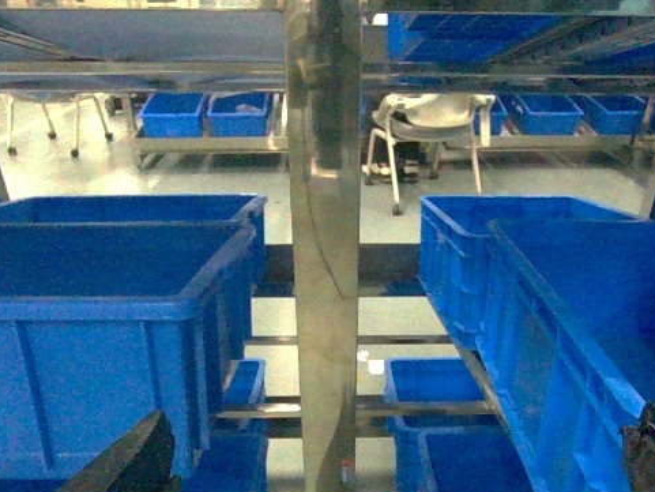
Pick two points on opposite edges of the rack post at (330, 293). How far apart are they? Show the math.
Physical span ≈ 3.7 cm
Edge pixels: (295, 295), (358, 293)
Span in pixels = sqrt((358 - 295)^2 + (295 - 293)^2) = 63 px
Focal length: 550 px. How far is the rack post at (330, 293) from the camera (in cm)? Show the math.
Distance from the camera = focal length * physical span / span in pixels = 550 * 3.7 / 63 = 32.3 cm
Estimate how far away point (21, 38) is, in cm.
39.0
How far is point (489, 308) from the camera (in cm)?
66.8
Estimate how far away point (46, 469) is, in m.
0.475
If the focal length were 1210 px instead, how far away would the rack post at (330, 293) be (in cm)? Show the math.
Distance from the camera = focal length * physical span / span in pixels = 1210 * 3.7 / 63 = 71.1 cm
